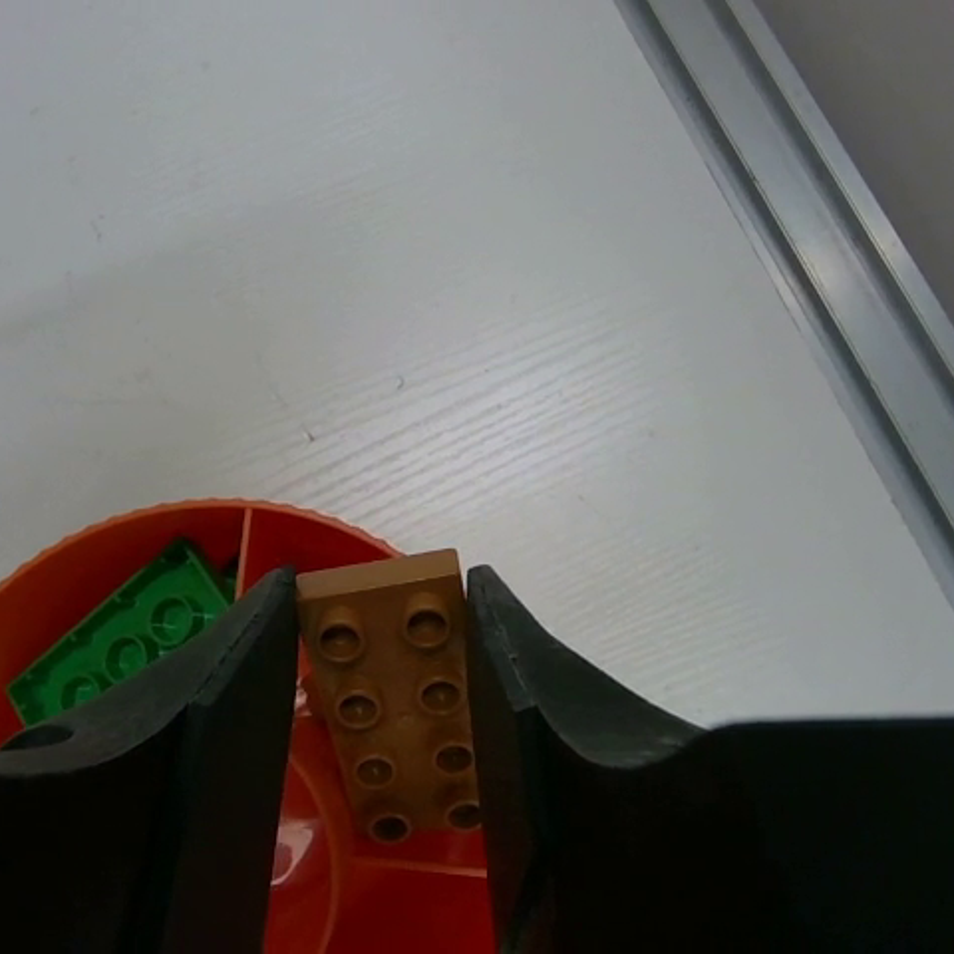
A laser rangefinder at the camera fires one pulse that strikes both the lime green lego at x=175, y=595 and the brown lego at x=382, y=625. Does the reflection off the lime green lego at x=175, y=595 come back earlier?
no

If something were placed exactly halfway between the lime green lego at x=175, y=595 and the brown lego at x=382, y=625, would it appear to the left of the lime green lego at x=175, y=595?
no

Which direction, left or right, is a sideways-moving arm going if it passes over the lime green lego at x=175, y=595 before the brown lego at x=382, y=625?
right

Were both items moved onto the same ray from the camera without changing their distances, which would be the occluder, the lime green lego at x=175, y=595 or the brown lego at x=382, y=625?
the brown lego

